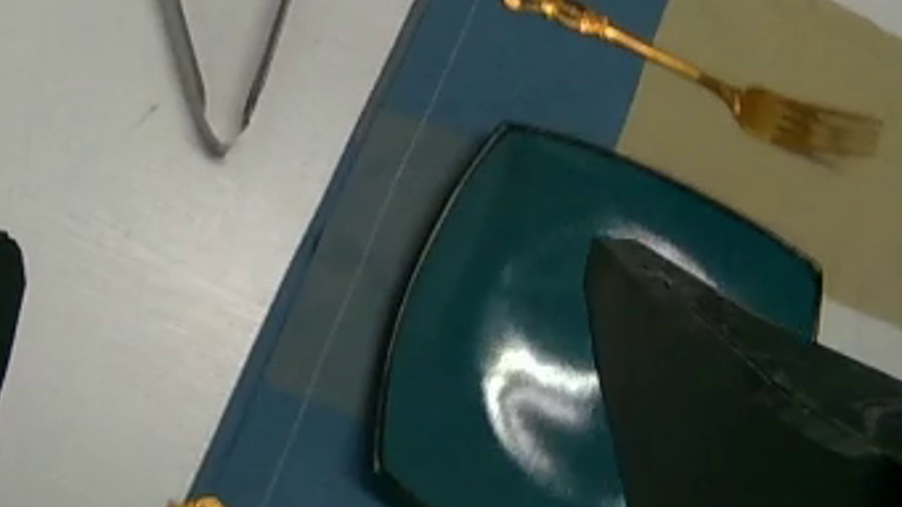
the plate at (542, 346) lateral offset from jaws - Right by 9 centimetres
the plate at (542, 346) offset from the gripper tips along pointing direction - 14 centimetres
